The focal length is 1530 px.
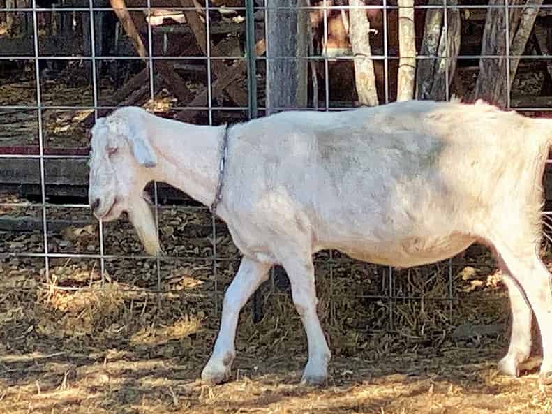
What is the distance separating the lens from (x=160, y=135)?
6.36 m

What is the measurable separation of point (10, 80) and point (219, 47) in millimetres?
3192

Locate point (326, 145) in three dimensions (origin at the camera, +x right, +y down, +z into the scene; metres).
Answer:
(0.20, -0.25, 6.15)

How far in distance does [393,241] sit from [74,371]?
1.52 meters

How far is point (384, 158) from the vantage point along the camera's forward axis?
6075 mm

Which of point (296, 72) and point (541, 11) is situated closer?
point (296, 72)

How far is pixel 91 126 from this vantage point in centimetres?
1027

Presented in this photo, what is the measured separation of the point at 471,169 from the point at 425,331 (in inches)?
47.3

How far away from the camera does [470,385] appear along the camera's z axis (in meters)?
6.08

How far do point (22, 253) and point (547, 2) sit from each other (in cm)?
404

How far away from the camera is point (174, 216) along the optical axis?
28.6ft

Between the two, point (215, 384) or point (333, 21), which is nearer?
point (215, 384)

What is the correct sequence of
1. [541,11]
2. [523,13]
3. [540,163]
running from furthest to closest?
[541,11], [523,13], [540,163]

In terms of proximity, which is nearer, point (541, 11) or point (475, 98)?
point (475, 98)

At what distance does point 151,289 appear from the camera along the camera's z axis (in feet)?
25.4

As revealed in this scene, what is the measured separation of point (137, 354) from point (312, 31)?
6.66ft

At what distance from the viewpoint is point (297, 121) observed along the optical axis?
628 cm

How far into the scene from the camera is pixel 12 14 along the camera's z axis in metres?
14.6

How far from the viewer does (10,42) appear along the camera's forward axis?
1399 cm

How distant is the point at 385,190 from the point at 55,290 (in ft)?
7.11

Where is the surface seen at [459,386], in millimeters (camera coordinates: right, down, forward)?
(728, 711, 6064)

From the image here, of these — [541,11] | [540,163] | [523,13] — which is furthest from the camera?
[541,11]

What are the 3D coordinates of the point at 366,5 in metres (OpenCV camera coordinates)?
(0.43, -0.95, 7.23)
